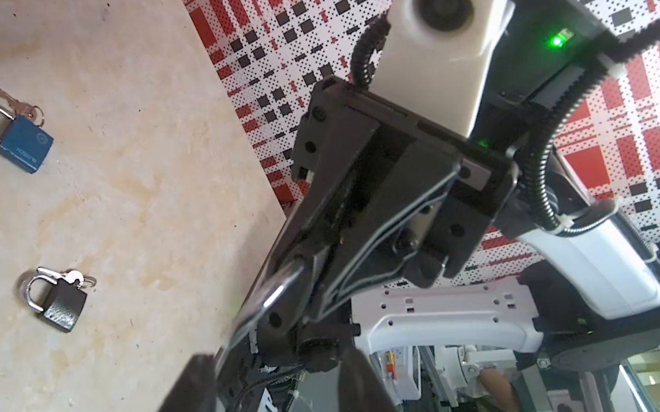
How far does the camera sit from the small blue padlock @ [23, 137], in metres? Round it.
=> 0.30 m.
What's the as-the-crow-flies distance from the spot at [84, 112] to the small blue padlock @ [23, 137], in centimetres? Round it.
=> 8 cm.
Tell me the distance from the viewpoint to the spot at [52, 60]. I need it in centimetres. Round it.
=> 35 cm.
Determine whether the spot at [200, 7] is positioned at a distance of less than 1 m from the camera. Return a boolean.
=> True
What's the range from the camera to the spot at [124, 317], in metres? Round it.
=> 0.37 m.
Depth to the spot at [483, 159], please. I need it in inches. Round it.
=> 7 in.
